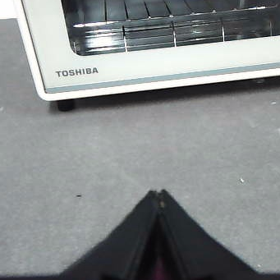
Roughly how far is the surface at 262,52 from the surface at 39,210 in the actual scene (mm)?

Roughly 268 millimetres.

Now find how far the surface at 46,88 is from the surface at 101,54. (in mm)

Roughly 68 millimetres.

Of the surface at 51,223 and the surface at 101,54, is the latter farther from the camera? (Y/N)

Y.

The surface at 91,128 closer than 300 millimetres to the lens? (Y/N)

N.

Tell me the distance from the camera to the surface at 46,88. (in mm)

Roughly 388 millimetres.

please estimate depth for the surface at 39,210
(in mm)

Roughly 301 millimetres.

